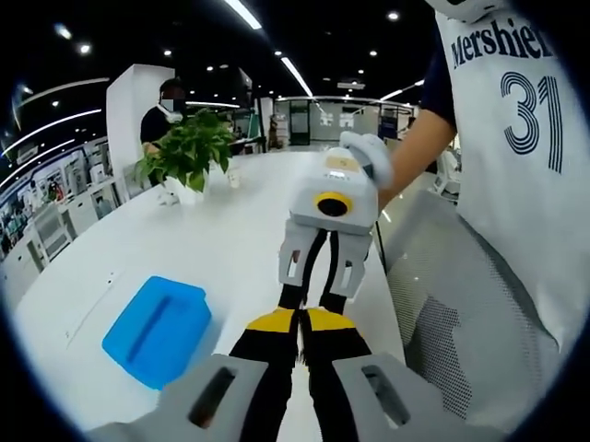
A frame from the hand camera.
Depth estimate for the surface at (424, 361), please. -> 17.4 centimeters
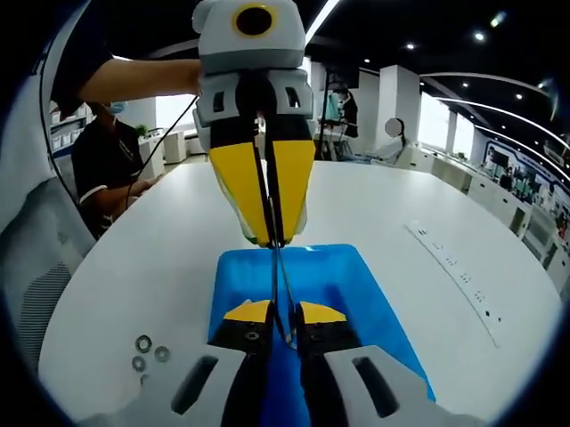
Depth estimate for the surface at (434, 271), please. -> 19.9 centimeters
